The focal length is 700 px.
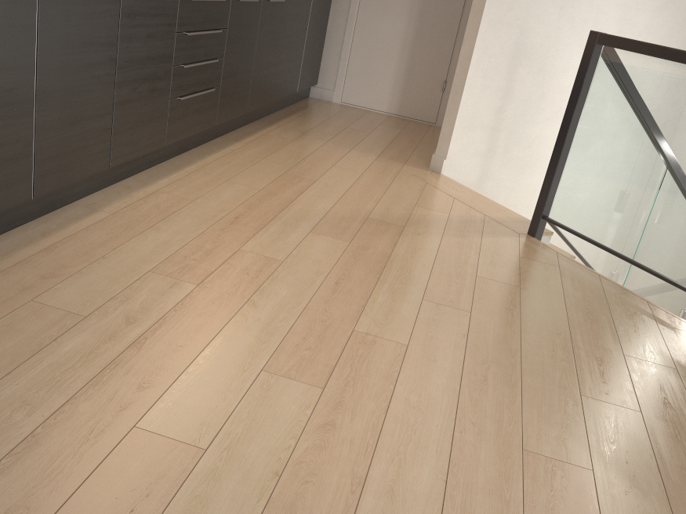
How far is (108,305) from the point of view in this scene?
81.8 inches

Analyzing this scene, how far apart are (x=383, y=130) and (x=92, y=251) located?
10.5 feet

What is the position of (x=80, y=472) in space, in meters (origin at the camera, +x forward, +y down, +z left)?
(1.43, 0.45, 0.54)

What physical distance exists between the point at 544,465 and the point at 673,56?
6.24 ft

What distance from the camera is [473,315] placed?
251cm

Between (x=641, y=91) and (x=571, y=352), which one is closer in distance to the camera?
(x=571, y=352)

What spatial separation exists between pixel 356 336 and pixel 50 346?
89cm

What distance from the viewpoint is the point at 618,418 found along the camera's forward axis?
6.72 feet

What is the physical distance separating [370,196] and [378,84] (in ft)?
8.11

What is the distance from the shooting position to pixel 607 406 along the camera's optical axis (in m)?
2.10

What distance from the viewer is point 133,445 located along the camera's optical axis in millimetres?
1539

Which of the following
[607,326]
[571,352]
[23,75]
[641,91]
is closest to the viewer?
[23,75]

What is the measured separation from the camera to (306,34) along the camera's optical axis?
5193 millimetres

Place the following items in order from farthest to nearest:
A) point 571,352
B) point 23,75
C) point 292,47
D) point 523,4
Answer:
1. point 292,47
2. point 523,4
3. point 571,352
4. point 23,75

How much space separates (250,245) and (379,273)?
1.68 ft

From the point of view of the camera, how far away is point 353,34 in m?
5.72

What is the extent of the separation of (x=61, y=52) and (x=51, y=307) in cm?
93

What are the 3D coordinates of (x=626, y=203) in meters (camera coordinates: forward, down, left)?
(3.07, -0.24, -1.24)

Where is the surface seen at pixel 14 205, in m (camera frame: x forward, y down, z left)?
(2.33, -0.17, 1.11)

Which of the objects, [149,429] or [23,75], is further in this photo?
[23,75]

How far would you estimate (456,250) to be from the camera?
3.10 m

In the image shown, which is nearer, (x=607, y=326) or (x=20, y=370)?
(x=20, y=370)

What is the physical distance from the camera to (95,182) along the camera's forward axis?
2.90m
